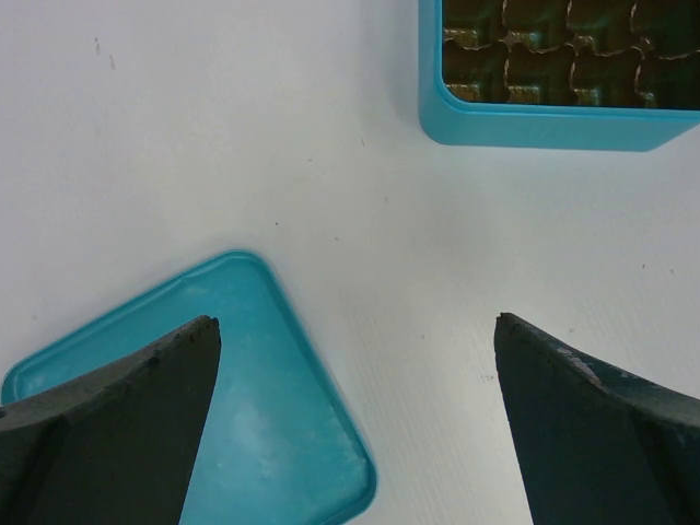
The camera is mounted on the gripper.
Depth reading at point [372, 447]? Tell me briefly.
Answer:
About 12.0in from the camera.
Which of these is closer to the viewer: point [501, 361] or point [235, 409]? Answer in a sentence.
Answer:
Point [501, 361] is closest.
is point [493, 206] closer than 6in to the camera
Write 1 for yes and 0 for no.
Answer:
0
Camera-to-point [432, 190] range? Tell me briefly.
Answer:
12.9in from the camera.
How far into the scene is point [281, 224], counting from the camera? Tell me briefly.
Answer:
Estimated at 12.7in.
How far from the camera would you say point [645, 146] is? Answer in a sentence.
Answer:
I'd estimate 12.6in.
